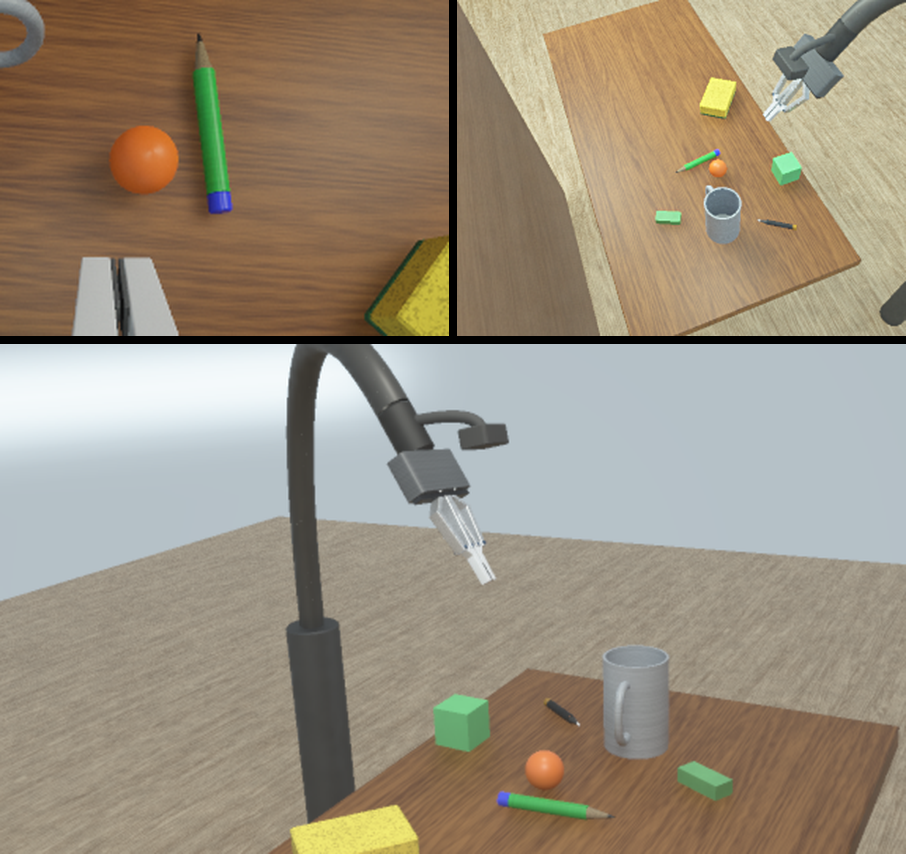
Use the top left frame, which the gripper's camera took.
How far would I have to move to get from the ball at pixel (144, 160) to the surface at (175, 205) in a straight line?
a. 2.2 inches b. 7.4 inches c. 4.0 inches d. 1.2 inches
a

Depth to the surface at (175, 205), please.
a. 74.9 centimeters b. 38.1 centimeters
b

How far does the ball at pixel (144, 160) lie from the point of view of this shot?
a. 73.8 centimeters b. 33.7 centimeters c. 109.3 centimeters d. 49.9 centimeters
b

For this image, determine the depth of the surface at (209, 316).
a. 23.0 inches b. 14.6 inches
b

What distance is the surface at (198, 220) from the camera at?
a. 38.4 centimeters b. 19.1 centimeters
a

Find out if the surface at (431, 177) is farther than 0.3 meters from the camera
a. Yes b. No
a

